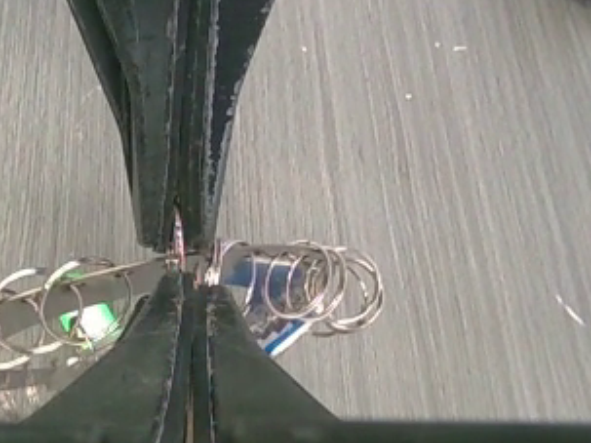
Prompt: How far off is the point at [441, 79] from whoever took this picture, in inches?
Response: I'd say 20.0 inches.

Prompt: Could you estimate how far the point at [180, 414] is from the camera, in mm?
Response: It's 84 millimeters away.

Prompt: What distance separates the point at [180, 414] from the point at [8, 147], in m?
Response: It's about 0.317 meters.

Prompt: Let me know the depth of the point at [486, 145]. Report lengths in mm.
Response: Roughly 499 millimeters.

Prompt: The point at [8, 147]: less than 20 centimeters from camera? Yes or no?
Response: No

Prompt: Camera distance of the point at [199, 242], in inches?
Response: Roughly 6.5 inches from the viewpoint.

